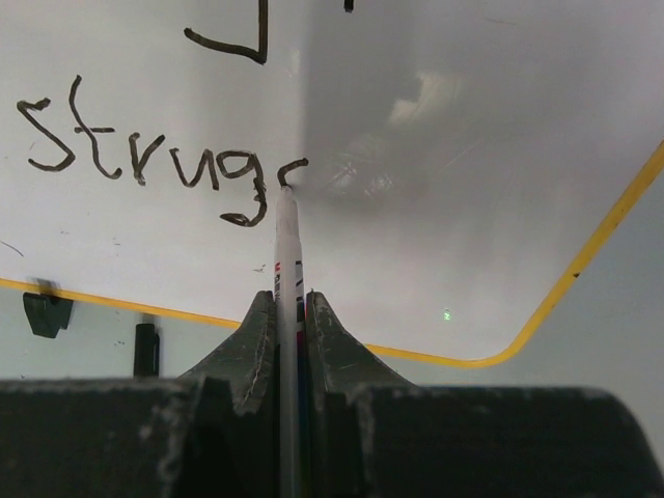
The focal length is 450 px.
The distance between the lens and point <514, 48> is 13.9 centimeters.
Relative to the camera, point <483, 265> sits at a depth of 19.9 centimeters.
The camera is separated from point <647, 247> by 28.4 centimeters.
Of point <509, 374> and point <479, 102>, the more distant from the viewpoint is point <509, 374>.
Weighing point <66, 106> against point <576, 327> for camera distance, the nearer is point <66, 106>.
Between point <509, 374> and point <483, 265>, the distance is 10.8 centimeters.
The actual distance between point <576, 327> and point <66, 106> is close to 29.1 centimeters.
